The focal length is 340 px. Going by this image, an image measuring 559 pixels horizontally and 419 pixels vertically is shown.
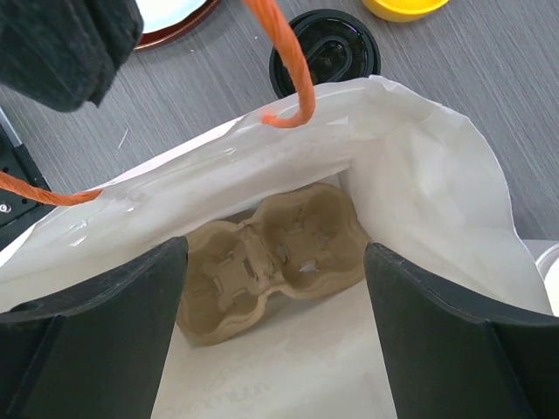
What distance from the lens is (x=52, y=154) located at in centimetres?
38.2

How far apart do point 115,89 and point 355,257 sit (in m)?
0.318

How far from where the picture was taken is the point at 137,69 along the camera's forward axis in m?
0.381

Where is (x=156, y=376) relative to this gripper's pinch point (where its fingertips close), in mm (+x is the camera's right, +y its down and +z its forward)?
(-40, 39, -33)

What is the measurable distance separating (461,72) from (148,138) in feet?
1.192

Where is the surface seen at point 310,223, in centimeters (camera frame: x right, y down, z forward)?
(3.0, 1.5, 34.3)

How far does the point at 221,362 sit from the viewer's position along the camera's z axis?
24.9 cm

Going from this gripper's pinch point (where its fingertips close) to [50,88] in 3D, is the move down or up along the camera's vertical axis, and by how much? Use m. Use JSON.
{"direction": "up", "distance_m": 0.036}

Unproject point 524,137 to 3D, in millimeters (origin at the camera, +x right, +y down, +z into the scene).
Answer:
(281, -83, 390)

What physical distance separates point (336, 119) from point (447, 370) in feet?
0.365

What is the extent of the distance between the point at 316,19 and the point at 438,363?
0.839 feet

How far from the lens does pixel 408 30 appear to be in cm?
38.4

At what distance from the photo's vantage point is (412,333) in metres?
0.097

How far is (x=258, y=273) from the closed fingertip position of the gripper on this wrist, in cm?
16.6

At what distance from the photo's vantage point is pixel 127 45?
55 millimetres

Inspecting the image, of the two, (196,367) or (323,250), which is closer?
(196,367)

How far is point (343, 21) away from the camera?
0.261 metres

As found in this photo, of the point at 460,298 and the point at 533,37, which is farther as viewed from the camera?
the point at 533,37

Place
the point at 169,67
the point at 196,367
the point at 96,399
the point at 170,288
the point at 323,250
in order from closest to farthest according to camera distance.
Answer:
the point at 96,399
the point at 170,288
the point at 196,367
the point at 323,250
the point at 169,67

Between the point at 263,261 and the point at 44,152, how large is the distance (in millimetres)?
284

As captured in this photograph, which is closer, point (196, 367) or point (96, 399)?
point (96, 399)

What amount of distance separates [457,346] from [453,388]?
0.41 inches

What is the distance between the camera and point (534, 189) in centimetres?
39.2

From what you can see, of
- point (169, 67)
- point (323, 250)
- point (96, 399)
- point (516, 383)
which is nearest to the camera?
point (516, 383)

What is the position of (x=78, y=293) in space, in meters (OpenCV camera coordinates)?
(-0.051, 0.021, 0.086)

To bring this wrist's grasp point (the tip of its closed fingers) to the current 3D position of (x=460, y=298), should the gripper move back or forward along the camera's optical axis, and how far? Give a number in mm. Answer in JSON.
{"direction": "back", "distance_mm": 65}

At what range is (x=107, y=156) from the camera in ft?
1.258
